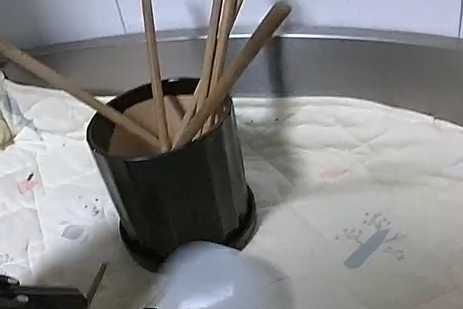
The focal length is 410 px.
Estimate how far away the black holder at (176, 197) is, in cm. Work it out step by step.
Physical size ~ 9.5 cm
Edges: (110, 196), (243, 165)
Apparent size = sqrt((243 - 110)**2 + (196 - 165)**2) = 137 px
Distance from the camera = focal length * physical size / apparent size = 410 * 9.5 / 137 = 28.4 cm
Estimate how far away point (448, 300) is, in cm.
24.4
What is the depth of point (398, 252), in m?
0.282
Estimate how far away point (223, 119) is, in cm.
25.4
